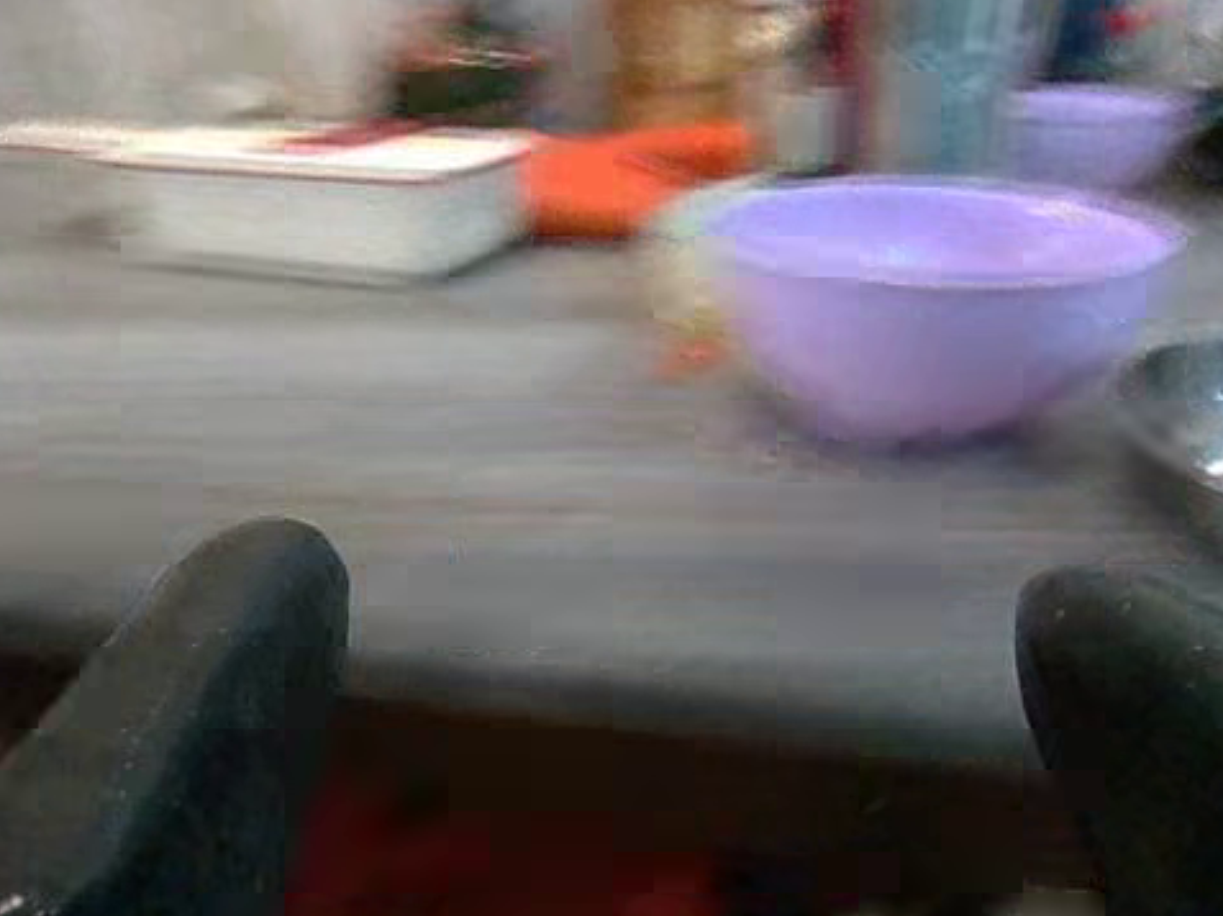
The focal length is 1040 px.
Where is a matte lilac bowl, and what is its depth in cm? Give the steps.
Pixel: (906, 306)
Edges: (732, 309), (1147, 309)
Size in pixels = 1147 - 732 = 415 px
Actual size ≈ 12.1 cm
Depth = focal length * actual size / size in pixels = 1040 * 12.1 / 415 = 30.3 cm
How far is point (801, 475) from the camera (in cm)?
29.6
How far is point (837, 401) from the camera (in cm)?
32.4
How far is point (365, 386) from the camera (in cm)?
35.4
